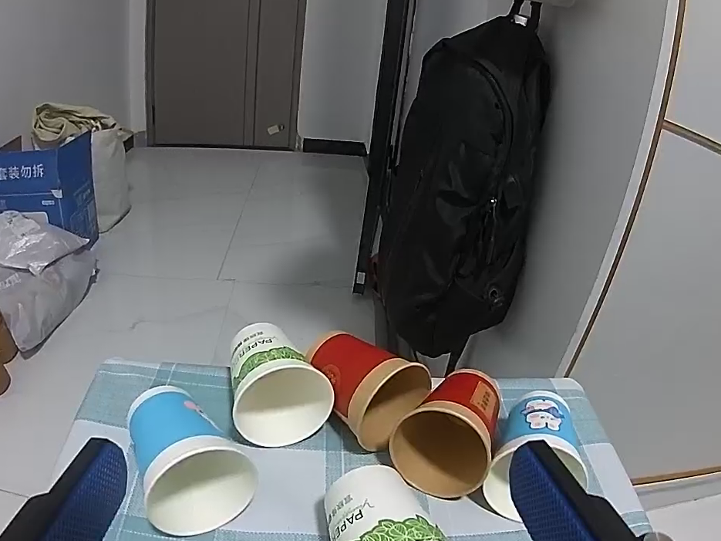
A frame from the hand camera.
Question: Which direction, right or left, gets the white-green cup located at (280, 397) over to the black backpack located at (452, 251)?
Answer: right

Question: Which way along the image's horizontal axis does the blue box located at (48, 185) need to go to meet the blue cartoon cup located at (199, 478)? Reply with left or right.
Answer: right

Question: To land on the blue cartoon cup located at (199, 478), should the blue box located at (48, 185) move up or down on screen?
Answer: down

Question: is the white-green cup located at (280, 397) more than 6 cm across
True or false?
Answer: True.

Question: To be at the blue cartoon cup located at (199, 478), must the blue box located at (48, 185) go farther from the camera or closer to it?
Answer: closer

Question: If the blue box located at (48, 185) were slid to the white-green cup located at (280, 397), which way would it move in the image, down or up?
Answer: down

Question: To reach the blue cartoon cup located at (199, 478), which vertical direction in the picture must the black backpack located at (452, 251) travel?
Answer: down

